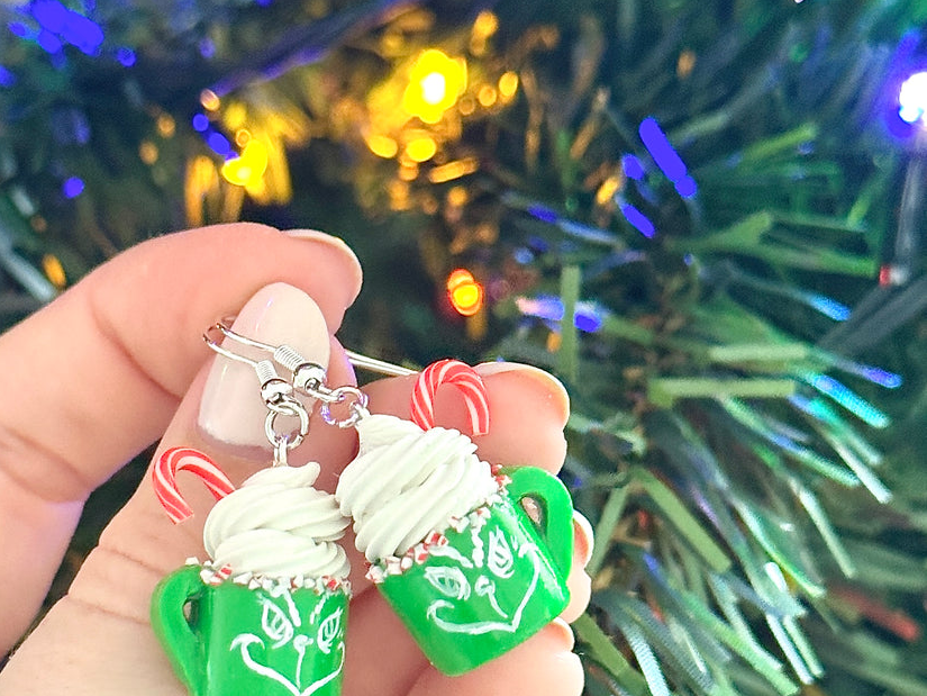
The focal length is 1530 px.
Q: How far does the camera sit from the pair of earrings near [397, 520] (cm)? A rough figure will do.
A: About 15 cm
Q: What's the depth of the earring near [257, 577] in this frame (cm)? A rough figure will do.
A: About 15 cm
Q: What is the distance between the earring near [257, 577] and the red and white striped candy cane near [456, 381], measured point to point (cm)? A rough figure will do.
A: About 3 cm
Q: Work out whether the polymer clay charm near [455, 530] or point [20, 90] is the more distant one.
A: Point [20, 90]
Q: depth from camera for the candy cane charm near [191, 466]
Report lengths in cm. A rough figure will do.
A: About 15 cm
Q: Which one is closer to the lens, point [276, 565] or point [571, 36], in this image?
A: Point [276, 565]
